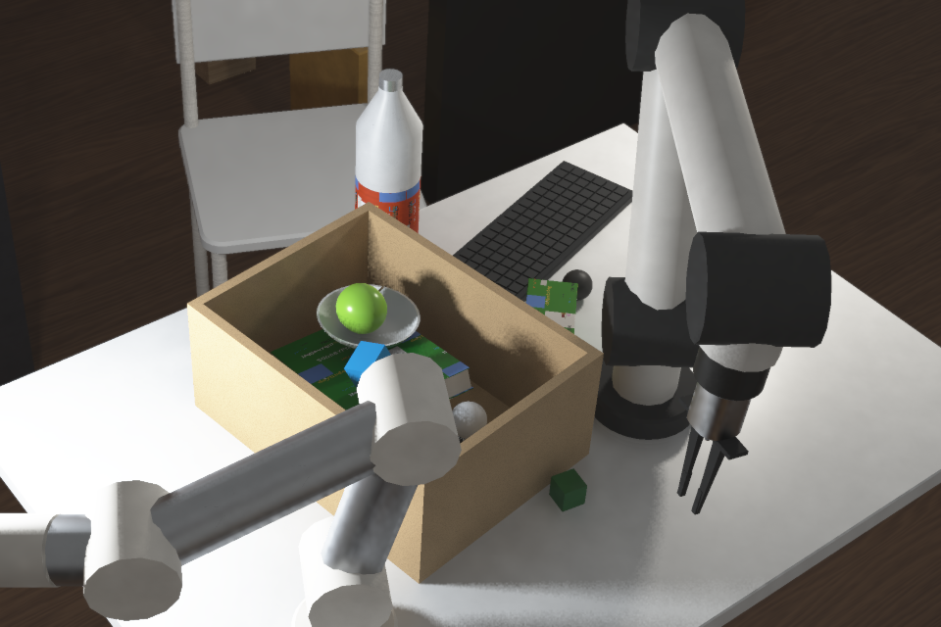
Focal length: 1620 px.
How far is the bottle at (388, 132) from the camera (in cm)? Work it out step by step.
True size ≈ 20.0 cm
Endpoints: (387, 213), (390, 68)
Apparent size = sqrt((390 - 387)^2 + (213 - 68)^2) = 145 px
Depth = focal length * true size / apparent size = 1620 * 20.0 / 145 = 223.4 cm
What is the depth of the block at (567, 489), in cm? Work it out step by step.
True size ≈ 4.3 cm
Endpoints: (561, 472), (574, 506)
Apparent size = sqrt((574 - 561)^2 + (506 - 472)^2) = 36 px
Depth = focal length * true size / apparent size = 1620 * 4.3 / 36 = 193.5 cm
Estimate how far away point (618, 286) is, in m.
1.97
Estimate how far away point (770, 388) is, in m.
2.13
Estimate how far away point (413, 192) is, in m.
2.17
